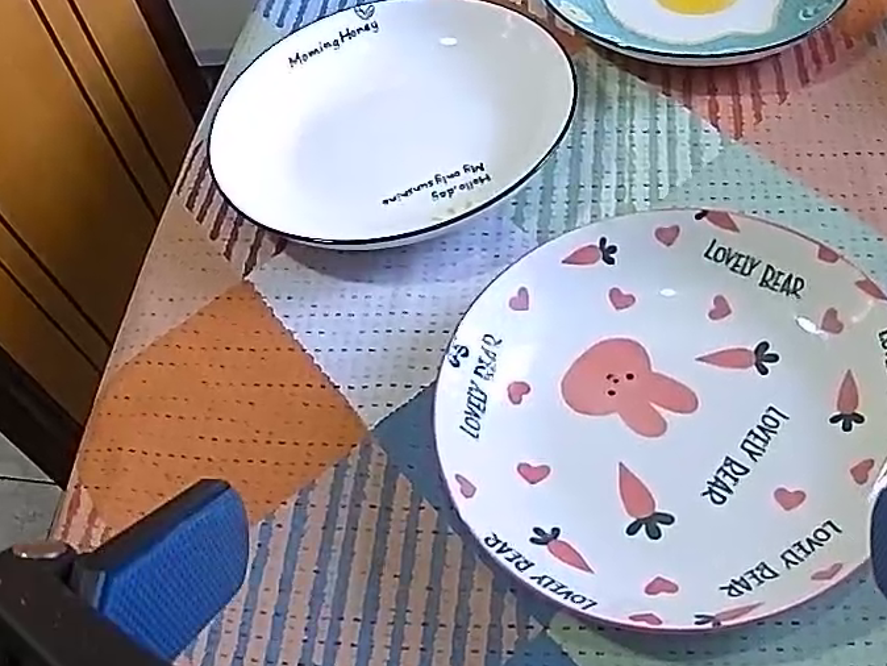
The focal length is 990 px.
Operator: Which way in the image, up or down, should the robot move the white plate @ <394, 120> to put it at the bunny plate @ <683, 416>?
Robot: down
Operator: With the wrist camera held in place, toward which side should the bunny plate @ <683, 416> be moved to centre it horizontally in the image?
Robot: left
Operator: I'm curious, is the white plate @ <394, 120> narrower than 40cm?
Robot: yep
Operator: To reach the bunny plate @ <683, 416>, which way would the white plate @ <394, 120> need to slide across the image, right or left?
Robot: right
